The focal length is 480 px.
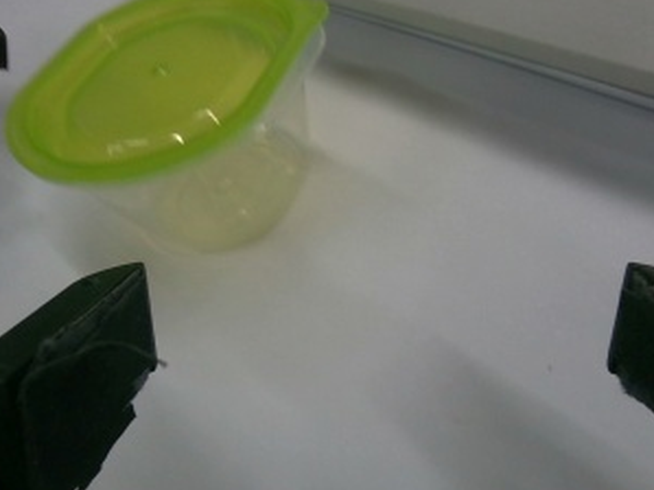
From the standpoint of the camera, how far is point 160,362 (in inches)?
6.55

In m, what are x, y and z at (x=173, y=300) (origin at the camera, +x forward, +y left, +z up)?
(0.182, 0.058, -0.021)

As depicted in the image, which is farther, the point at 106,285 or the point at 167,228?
the point at 167,228

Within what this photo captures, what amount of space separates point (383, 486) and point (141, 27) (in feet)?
0.612

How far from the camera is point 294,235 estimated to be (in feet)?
0.607

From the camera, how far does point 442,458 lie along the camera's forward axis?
0.130 meters

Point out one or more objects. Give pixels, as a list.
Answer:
- round container (171, 121)

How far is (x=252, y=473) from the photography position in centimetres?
14.0

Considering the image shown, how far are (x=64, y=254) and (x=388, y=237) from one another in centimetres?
14.2

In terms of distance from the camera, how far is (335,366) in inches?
5.97

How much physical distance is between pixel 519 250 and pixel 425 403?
6.1 cm

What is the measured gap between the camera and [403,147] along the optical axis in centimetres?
19.7

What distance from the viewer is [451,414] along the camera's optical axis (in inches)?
5.33

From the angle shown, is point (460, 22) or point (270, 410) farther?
point (460, 22)

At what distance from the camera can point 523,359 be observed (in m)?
0.139

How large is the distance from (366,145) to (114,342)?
0.149m

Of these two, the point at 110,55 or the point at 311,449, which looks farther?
the point at 110,55

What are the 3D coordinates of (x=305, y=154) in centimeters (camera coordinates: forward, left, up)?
(20.8, 0.9, 4.0)
